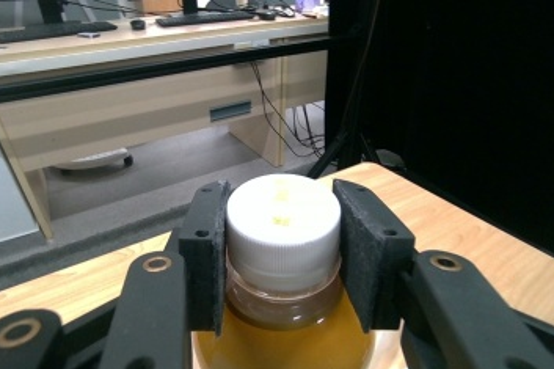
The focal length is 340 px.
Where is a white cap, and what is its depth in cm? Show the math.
Pixel: (297, 212)
Endpoints: (228, 233), (338, 233)
Span in pixels = 338 - 228 = 110 px
Physical span ≈ 2.7 cm
Depth = focal length · physical span / span in pixels = 340 · 2.7 / 110 = 8.3 cm
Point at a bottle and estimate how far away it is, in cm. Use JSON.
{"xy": [292, 333], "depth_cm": 8.4}
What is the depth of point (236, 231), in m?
0.084
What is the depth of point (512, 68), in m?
1.130
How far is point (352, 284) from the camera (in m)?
0.085
